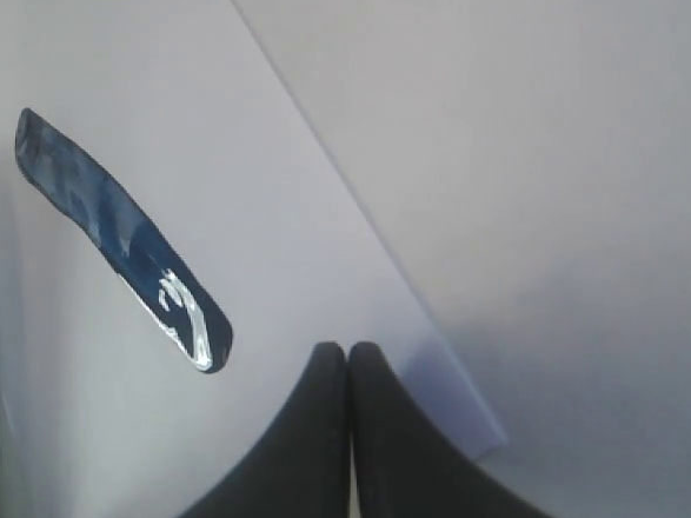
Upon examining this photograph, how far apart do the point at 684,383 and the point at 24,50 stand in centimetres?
26.8

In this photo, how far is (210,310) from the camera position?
0.165m

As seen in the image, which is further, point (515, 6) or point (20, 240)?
point (20, 240)

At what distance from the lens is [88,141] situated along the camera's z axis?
0.677 feet

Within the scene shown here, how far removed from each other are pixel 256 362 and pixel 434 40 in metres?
0.094

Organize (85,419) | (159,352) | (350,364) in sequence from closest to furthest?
(350,364)
(159,352)
(85,419)

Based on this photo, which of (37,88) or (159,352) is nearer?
(159,352)

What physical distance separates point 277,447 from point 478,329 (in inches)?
1.99

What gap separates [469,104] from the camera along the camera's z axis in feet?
0.372

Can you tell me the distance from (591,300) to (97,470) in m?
0.191

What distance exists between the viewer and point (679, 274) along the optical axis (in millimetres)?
92

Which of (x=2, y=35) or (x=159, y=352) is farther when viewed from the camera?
(x=2, y=35)

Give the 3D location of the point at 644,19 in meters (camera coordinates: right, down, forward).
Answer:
(0.048, -0.038, 0.093)

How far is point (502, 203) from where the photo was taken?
0.110 meters

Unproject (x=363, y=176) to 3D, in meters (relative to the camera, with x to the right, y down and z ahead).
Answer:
(0.004, -0.019, 0.131)

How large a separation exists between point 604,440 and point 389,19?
0.092 m

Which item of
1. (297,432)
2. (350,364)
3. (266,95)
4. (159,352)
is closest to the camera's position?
(297,432)

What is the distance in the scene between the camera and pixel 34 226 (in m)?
0.246

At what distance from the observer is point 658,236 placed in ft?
0.306

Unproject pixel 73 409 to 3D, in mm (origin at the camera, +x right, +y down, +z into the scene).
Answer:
(-106, 58, 229)

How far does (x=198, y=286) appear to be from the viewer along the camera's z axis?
0.167m

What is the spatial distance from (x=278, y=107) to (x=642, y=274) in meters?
0.094

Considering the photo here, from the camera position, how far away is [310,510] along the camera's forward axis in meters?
0.065
